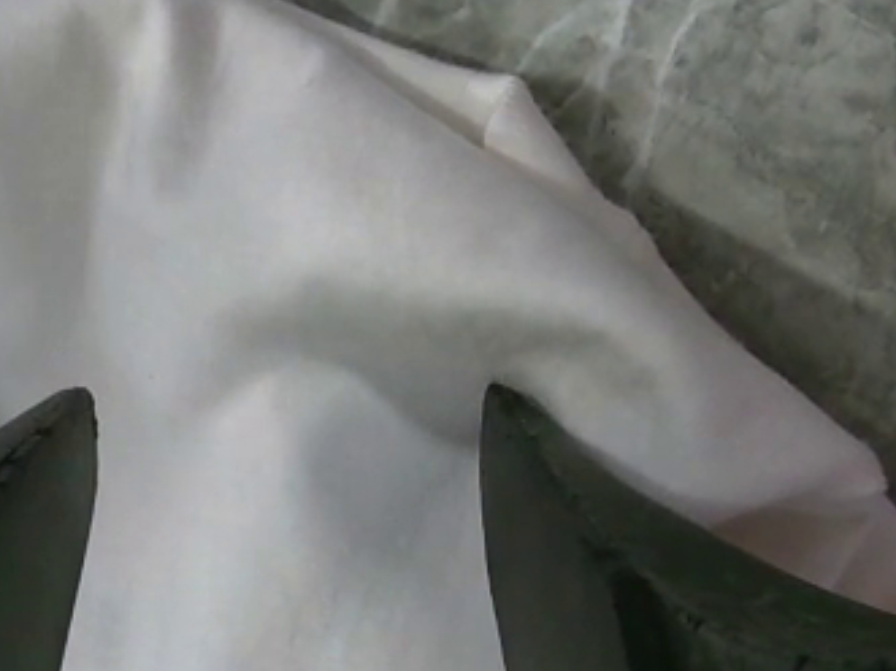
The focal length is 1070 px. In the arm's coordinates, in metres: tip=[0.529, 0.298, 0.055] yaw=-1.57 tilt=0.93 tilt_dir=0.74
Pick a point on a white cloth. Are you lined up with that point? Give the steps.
White cloth: pixel (112, 171)
Where the gripper would land if it went straight down: (347, 388)
Gap right in the picture: about -0.045 m
Gap up in the picture: about 0.029 m
Picture right, in the arm's axes = (cos(yaw), sin(yaw)) = (cos(-1.57), sin(-1.57)) = (0.001, -1.000)
Picture up, in the arm's axes = (-sin(yaw), cos(yaw)) = (1.000, 0.001)
Move = gap right * picture right + gap up * picture up = -0.045 * (0.001, -1.000) + 0.029 * (1.000, 0.001) = (0.029, 0.045) m
Goal = tip + move = (0.529, 0.298) + (0.029, 0.045) = (0.558, 0.343) m
Length of the move = sqrt(0.029^2 + 0.045^2) = 0.054 m
Lined up (within 0.02 m)? 0.054 >= 0.02, so no
